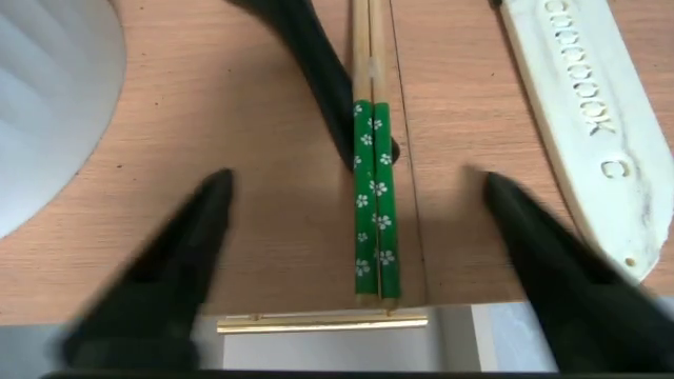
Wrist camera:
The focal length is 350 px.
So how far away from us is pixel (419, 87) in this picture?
About 0.148m.
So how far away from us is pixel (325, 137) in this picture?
About 0.142m.
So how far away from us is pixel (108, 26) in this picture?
About 0.153m.
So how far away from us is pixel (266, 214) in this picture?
About 0.134m.
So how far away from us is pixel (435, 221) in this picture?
About 0.127m.
